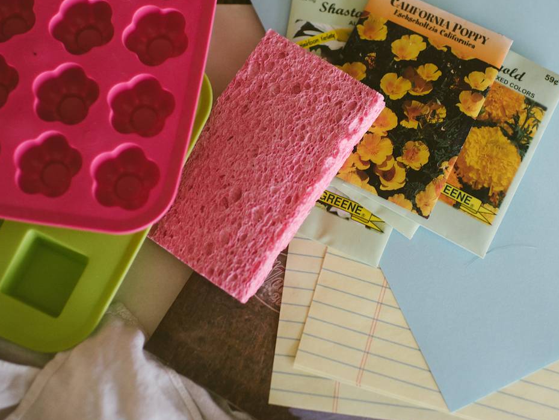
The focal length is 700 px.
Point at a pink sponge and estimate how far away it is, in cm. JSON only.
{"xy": [264, 162], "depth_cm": 38.6}
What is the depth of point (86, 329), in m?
0.365
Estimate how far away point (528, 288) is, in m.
0.410
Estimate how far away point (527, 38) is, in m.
0.439
